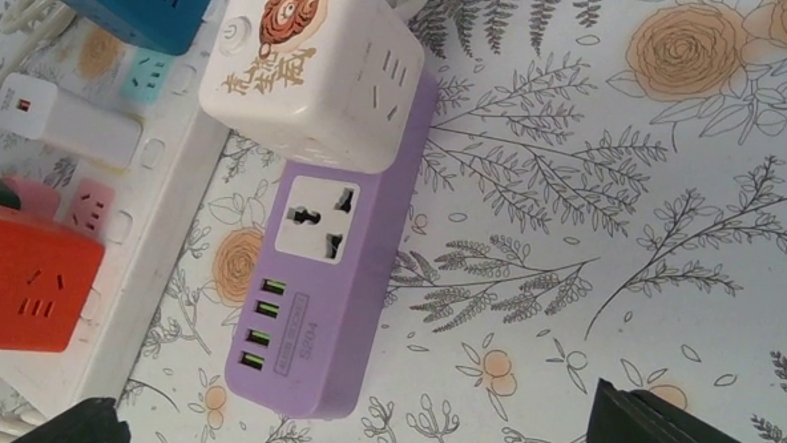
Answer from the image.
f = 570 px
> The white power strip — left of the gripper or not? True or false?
True
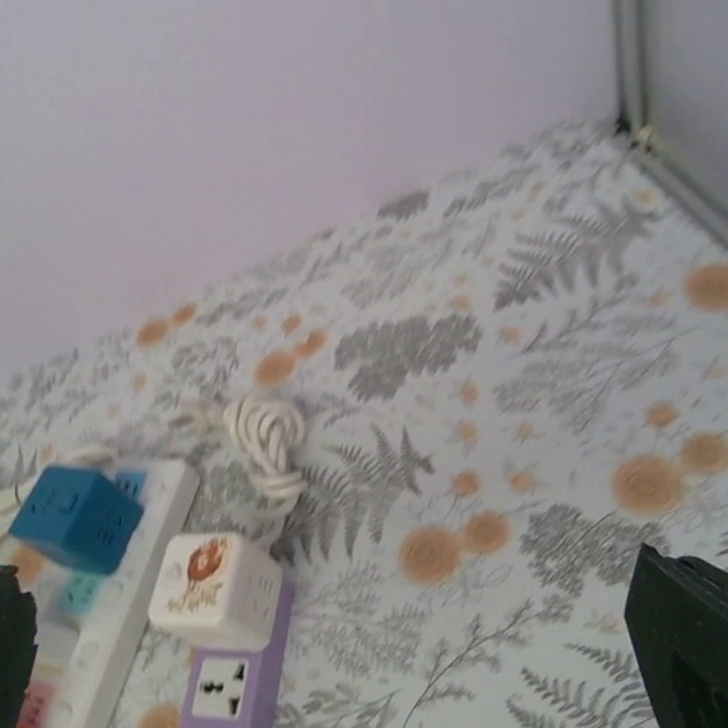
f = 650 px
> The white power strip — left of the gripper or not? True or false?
True
